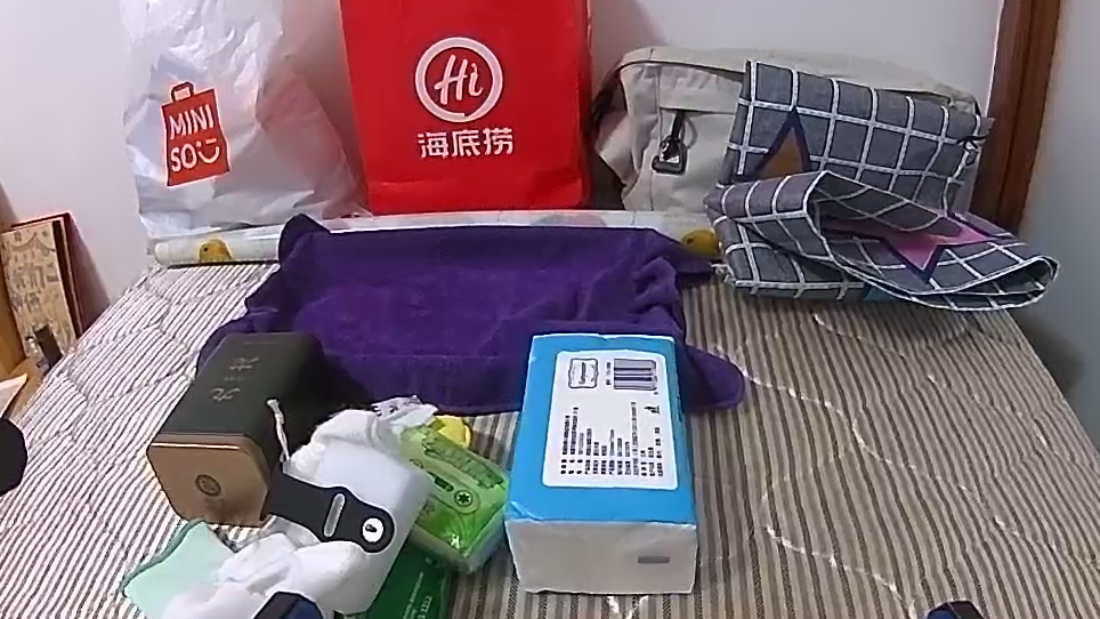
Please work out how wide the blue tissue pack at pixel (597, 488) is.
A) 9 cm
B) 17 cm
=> A
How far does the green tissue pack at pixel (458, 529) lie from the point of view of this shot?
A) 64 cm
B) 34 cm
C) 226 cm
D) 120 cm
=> B
